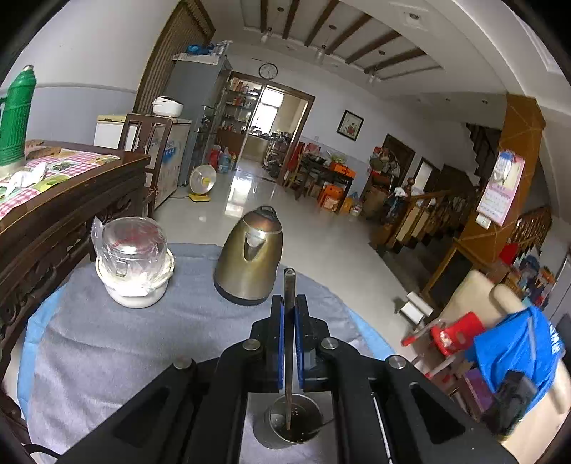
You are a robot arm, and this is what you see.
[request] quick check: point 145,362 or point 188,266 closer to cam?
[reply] point 145,362
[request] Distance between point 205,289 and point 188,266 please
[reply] 9.3 cm
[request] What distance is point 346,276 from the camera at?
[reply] 212.3 cm
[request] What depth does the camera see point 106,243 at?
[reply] 29.5 cm
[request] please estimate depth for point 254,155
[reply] 442.5 cm
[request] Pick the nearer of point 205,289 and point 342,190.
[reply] point 205,289
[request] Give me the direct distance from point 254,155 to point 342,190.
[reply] 201.8 cm
